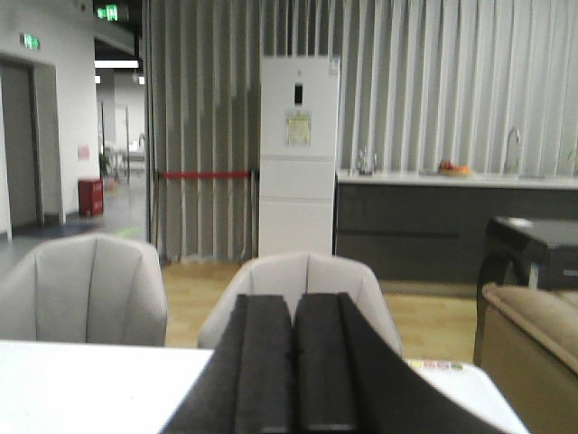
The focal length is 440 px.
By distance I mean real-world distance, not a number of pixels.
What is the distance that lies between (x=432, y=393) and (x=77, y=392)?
883mm

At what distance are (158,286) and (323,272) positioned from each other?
1.480 ft

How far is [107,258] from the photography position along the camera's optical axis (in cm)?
129.1

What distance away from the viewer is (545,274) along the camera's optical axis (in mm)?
1718

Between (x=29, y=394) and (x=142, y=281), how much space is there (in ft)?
1.497

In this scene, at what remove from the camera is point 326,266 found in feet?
3.785

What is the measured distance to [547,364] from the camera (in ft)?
4.210

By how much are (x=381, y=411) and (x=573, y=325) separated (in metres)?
1.496

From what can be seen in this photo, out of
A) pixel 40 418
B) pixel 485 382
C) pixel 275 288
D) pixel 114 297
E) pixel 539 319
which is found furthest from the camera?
pixel 539 319

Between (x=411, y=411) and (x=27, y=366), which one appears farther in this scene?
(x=27, y=366)

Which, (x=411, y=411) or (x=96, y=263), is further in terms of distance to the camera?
(x=96, y=263)

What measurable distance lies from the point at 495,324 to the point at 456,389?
0.881 meters

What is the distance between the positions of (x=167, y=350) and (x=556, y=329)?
109.9 centimetres

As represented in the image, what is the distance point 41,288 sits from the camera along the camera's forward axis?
1247 mm

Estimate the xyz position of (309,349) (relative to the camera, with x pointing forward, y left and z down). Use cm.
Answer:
(9.2, -0.5, 2.9)

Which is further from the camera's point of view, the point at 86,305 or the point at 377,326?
the point at 86,305

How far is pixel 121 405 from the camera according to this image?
771mm

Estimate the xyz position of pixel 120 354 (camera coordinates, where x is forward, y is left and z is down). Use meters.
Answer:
(0.936, 0.345, 0.309)

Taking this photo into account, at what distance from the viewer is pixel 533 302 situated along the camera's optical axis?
1.484m

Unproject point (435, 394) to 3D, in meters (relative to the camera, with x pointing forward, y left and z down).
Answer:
(0.077, -0.026, 0.032)

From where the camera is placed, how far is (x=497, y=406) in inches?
30.97

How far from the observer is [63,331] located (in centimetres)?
125.3

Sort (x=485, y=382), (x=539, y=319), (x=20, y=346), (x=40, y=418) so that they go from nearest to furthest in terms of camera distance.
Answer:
(x=40, y=418) < (x=485, y=382) < (x=20, y=346) < (x=539, y=319)
